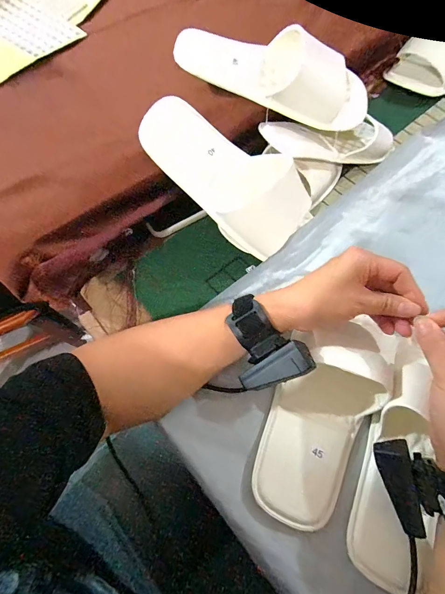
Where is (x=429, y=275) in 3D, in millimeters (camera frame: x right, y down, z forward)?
(278, -29, 422)

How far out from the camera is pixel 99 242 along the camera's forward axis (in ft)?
1.095

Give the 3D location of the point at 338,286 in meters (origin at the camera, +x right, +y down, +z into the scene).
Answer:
(0.107, -0.009, 0.290)

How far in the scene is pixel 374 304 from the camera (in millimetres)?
292

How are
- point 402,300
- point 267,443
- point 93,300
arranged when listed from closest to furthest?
point 402,300, point 267,443, point 93,300

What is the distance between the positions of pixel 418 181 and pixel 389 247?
0.425ft

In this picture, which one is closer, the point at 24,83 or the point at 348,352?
the point at 348,352

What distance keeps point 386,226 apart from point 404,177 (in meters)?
0.092

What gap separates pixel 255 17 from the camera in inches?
19.25

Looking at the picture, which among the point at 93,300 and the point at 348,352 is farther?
the point at 93,300

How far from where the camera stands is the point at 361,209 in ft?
1.454

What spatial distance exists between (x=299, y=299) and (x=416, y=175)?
1.124 feet

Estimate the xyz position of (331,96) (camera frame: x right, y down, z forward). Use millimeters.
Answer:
(132, -242, 380)

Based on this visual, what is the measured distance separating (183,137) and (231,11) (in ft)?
0.981

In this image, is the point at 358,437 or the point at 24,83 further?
the point at 24,83

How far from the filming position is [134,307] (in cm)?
38.8

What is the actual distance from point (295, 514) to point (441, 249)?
0.390 metres

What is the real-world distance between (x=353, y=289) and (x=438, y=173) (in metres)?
0.341

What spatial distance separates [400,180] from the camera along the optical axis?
469 millimetres

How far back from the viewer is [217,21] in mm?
483

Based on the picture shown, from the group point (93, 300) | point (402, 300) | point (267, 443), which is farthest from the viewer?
point (93, 300)

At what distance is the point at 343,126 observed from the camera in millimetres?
407

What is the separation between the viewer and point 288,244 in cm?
40.5
